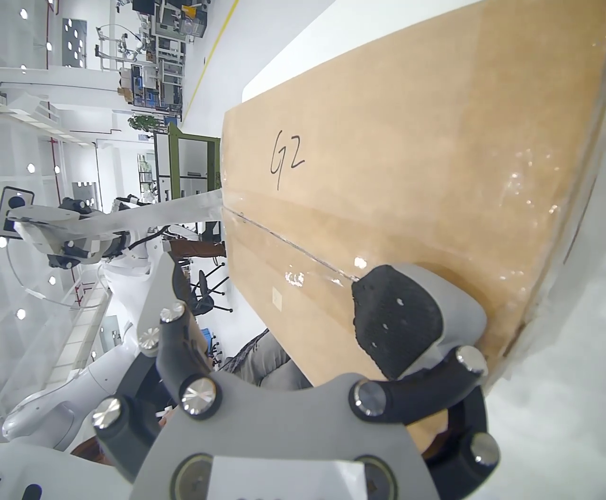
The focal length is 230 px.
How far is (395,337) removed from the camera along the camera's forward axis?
8.3cm

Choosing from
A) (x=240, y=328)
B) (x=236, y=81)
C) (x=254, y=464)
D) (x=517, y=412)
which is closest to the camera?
(x=254, y=464)

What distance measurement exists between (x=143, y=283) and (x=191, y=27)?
5196 mm

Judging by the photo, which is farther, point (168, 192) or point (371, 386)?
point (168, 192)

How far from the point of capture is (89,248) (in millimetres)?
276

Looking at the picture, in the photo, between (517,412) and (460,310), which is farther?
(517,412)

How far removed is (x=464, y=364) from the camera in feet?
0.21

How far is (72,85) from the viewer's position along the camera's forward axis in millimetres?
4730

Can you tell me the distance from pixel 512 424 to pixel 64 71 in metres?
8.13

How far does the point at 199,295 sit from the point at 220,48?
3.55m

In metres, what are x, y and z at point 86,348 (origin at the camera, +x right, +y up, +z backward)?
(-5.535, -2.806, -5.661)

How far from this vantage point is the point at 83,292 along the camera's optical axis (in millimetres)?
5950

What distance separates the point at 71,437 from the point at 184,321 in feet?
2.10

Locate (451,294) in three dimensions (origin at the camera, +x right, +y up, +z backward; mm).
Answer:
(52, -17, -73)

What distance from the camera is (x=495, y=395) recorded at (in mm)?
212

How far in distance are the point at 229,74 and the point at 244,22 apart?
1.918 ft

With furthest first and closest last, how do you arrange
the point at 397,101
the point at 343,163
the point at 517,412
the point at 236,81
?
1. the point at 236,81
2. the point at 517,412
3. the point at 343,163
4. the point at 397,101

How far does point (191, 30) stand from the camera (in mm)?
3697

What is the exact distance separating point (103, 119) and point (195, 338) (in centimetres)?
830.6

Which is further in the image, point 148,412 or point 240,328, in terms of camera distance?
point 240,328

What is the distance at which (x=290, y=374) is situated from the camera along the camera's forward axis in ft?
2.98

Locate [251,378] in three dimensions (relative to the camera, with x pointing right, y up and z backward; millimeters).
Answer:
(-199, -621, -1017)

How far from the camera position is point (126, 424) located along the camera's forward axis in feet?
0.20
